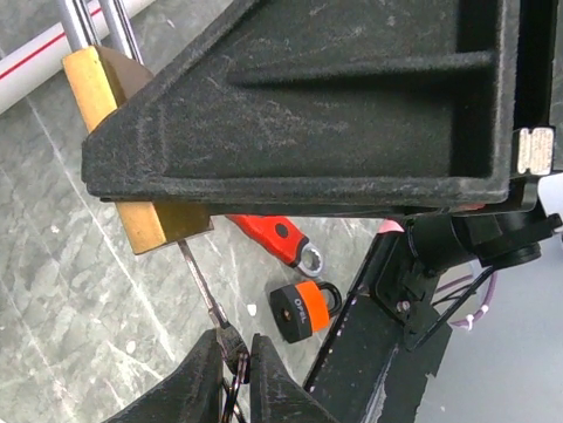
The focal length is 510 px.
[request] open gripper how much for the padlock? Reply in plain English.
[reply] 4.1 cm
